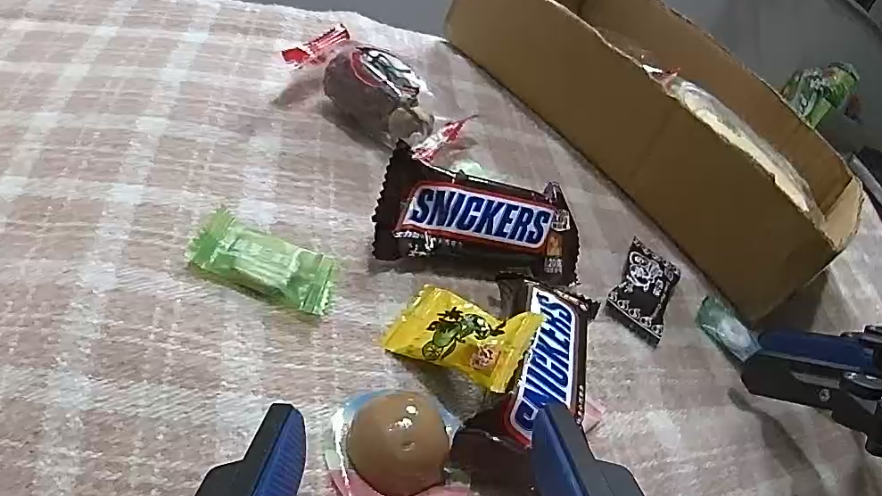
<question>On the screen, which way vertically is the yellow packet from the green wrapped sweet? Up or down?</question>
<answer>Down.</answer>
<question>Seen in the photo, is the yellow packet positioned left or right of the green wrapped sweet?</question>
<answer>Right.</answer>
